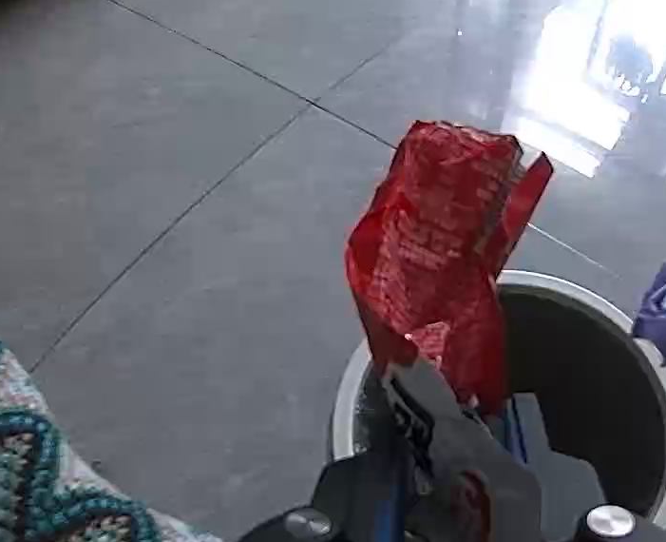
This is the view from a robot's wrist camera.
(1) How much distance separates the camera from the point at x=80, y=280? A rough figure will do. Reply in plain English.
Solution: The point at x=80, y=280 sits 78 cm from the camera.
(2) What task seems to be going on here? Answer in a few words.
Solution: Throwing away trash
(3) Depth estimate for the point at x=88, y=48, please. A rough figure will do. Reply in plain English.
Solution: From where the picture was taken, the point at x=88, y=48 is about 108 cm away.
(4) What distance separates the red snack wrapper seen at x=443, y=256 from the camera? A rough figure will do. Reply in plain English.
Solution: The estimated depth of the red snack wrapper seen at x=443, y=256 from the camera is 12 cm.
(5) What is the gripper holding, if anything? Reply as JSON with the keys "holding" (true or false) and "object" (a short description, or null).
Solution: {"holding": true, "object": "crumpled red wrapper"}
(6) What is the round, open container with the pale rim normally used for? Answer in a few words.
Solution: Collecting rubbish
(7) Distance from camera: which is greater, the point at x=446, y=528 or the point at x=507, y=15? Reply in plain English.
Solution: Checking the point at x=446, y=528 against the point at x=507, y=15, the farther from the camera turns out to be the point at x=507, y=15.
